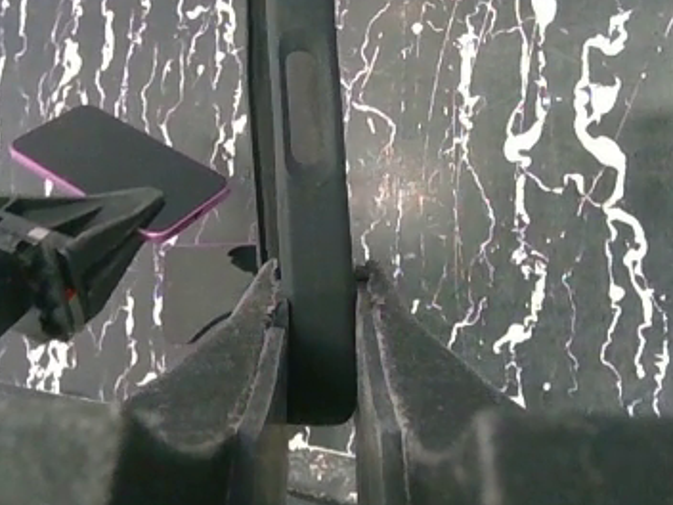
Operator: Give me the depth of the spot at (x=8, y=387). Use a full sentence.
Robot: The camera sees the spot at (x=8, y=387) at a depth of 68.3 centimetres.
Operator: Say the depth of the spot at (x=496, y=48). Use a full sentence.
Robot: Relative to the camera, the spot at (x=496, y=48) sits at a depth of 41.2 centimetres.
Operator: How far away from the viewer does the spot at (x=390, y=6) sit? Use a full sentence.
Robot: The spot at (x=390, y=6) appears at a camera distance of 45.6 centimetres.
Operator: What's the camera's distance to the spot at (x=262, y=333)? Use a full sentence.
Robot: The z-distance from the camera to the spot at (x=262, y=333) is 10.6 centimetres.
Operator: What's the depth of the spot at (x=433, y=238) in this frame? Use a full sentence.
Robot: From the viewpoint of this photo, the spot at (x=433, y=238) is 43.2 centimetres away.
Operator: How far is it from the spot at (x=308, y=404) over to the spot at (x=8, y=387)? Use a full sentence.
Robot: Taking depth into account, the spot at (x=308, y=404) and the spot at (x=8, y=387) are 63.9 centimetres apart.
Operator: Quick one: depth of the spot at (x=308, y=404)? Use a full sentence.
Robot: The estimated depth of the spot at (x=308, y=404) from the camera is 12.2 centimetres.
